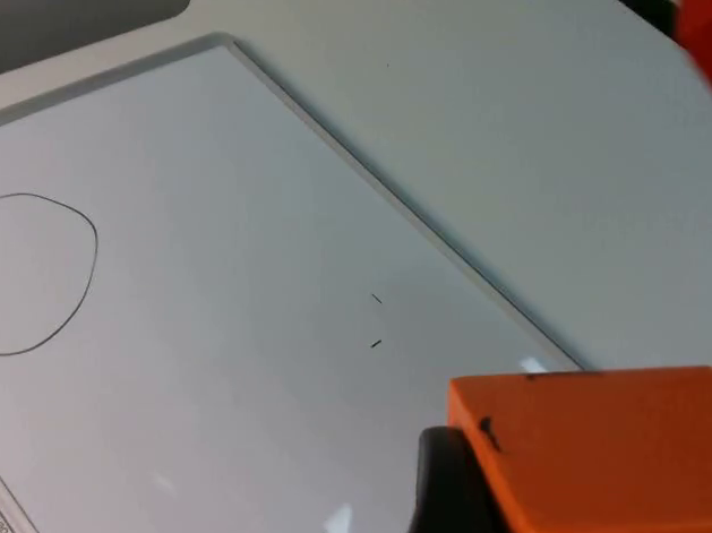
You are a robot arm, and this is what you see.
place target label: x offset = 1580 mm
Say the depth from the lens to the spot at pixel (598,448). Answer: 4.1 in.
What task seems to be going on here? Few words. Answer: Possibly drawing or marking on a whiteboard
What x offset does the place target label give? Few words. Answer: 1580 mm
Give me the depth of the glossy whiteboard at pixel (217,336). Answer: 20.0 in.
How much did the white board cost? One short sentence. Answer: Can't tell the price from a photo.
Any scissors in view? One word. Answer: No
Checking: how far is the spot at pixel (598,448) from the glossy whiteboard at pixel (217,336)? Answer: 16.8 in.
